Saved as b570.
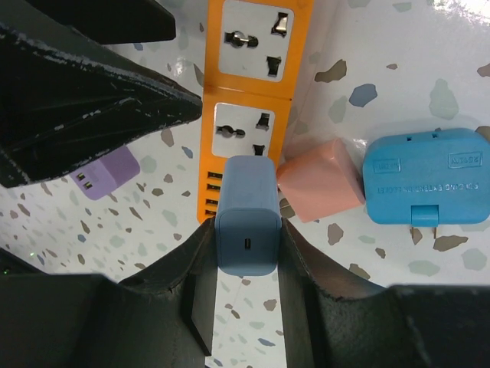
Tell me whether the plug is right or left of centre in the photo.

left

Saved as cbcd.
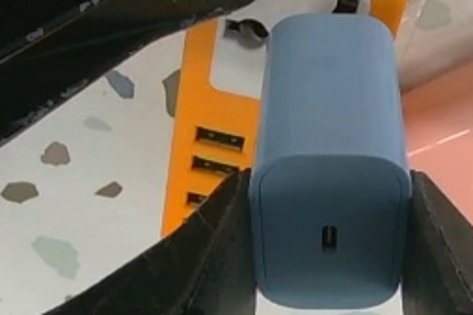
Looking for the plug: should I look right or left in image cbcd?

right

